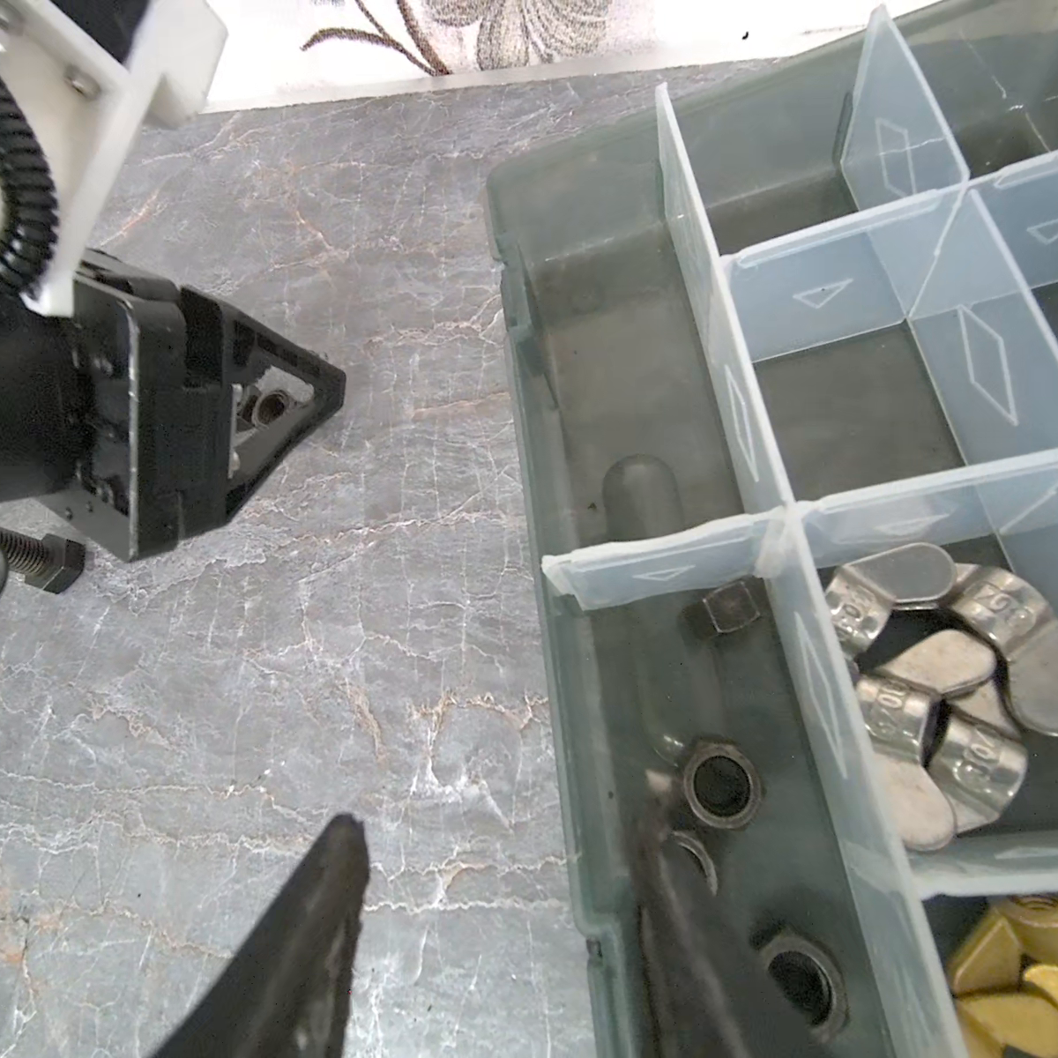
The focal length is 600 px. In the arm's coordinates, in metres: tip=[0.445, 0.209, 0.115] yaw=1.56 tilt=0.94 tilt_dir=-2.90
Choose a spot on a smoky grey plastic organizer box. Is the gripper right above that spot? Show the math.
Smoky grey plastic organizer box: at (1004, 174)
Where the gripper would land: (555, 831)
Error right in the image ≈ 0.128 m
Error up in the image ≈ 0.141 m
Image right, in the arm's axes = (cos(yaw), sin(yaw)) = (cos(1.56), sin(1.56)) = (0.011, 1.000)
Image up, in the arm's axes = (-sin(yaw), cos(yaw)) = (-1.000, 0.011)
Move = error right × image right + error up × image up = 0.128 × (0.011, 1.000) + 0.141 × (-1.000, 0.011) = (-0.140, 0.130) m
Target = tip + move = (0.445, 0.209) + (-0.140, 0.130) = (0.305, 0.339) m
Distance to move = √((-0.140)² + 0.130²) = 0.191 m
Lined up (within 0.02 m)? 0.191 ≥ 0.02, so no
